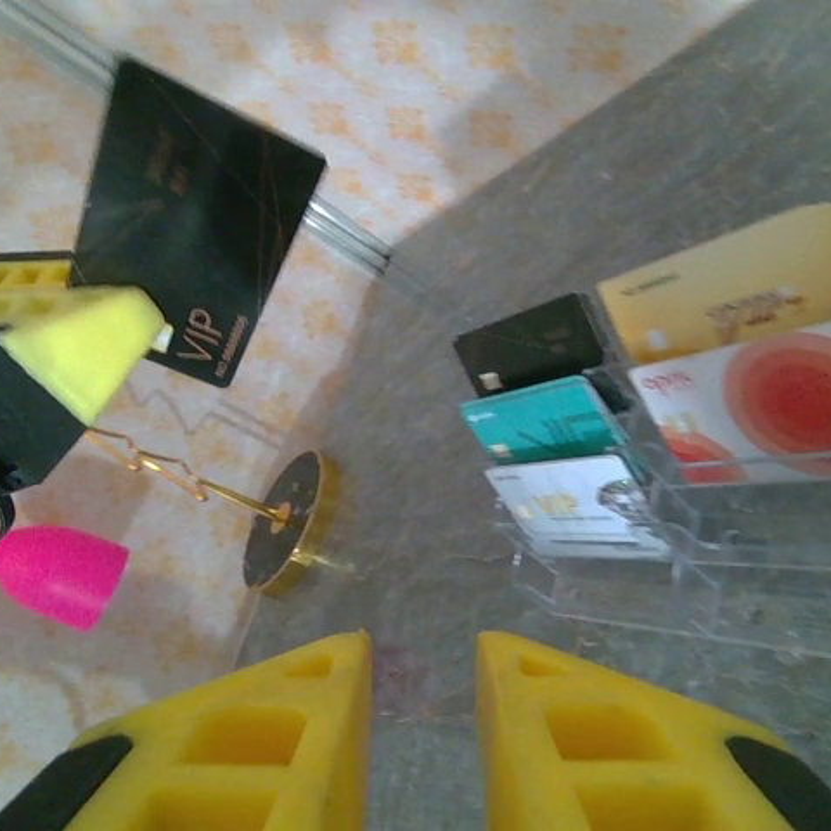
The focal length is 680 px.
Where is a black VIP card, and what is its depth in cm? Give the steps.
Location: (201, 224)
Endpoints: (88, 186), (280, 271)
Apparent size = √((280 - 88)² + (271 - 186)²) = 210 px
Physical size ≈ 5.3 cm
Depth = focal length × physical size / apparent size = 680 × 5.3 / 210 = 17.2 cm
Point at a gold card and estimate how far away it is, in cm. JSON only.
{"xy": [729, 286], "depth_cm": 23.1}
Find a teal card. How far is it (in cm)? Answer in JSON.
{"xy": [547, 421], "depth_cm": 30.7}
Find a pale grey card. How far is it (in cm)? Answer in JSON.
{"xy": [573, 497], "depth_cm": 31.0}
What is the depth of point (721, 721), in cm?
6.6
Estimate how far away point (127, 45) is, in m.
0.74
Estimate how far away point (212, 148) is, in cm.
16.8
